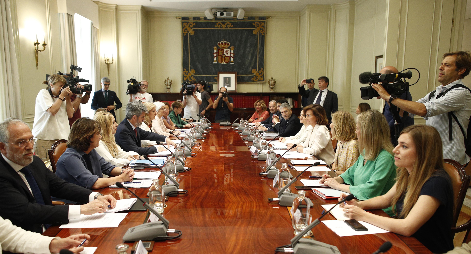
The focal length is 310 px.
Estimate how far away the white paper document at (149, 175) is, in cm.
233.4
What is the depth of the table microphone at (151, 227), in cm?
129.7
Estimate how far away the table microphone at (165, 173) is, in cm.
187.9
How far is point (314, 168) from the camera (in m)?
2.57
